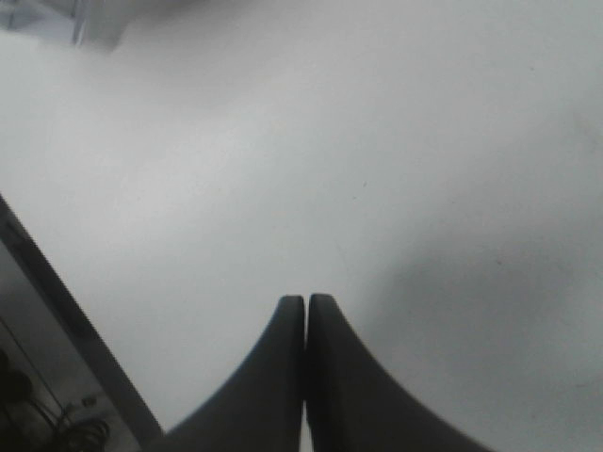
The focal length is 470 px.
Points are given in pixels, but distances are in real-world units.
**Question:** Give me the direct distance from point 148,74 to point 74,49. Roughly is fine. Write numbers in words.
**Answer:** four centimetres

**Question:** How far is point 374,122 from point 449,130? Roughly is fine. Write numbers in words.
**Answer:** three centimetres

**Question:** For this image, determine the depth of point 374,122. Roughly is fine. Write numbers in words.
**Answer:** twenty centimetres

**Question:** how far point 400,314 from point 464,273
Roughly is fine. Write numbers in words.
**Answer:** three centimetres

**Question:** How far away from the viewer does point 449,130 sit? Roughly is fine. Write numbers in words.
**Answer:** twenty centimetres

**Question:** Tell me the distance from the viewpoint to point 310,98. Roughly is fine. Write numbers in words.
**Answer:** twenty-one centimetres

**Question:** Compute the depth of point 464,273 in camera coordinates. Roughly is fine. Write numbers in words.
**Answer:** twenty centimetres

